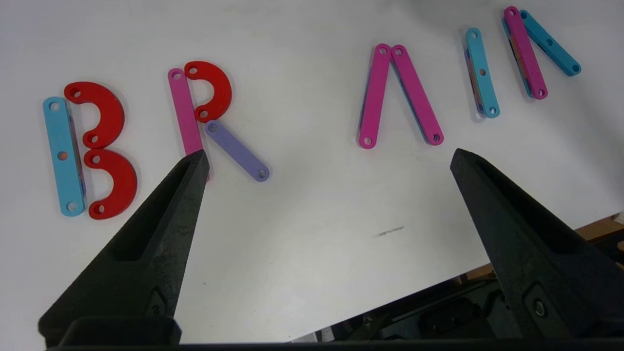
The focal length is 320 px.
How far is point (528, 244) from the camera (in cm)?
8.2
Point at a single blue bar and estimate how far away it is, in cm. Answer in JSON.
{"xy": [481, 73], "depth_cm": 40.0}
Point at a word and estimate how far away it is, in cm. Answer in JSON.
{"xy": [375, 97], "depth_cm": 36.5}
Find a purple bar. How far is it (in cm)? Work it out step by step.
Location: (236, 151)
Endpoints: (208, 122), (267, 179)
Apparent span = √((267 − 208)² + (179 − 122)²) = 82 px
True span ≈ 8.8 cm
Distance = focal length × true span / apparent span = 320 × 8.8 / 82 = 34.3 cm
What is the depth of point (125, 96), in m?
0.334
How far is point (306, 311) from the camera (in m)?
0.333
